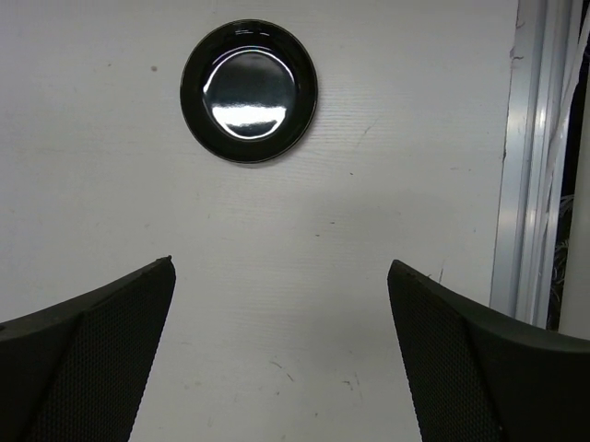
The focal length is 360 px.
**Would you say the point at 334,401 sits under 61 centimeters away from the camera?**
Yes.

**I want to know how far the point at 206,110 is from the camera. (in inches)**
15.8 inches.

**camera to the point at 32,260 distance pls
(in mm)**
455 millimeters.

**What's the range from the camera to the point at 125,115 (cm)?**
42.2 centimeters.

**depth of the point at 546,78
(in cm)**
37.5 centimeters.

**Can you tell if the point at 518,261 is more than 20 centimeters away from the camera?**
Yes.

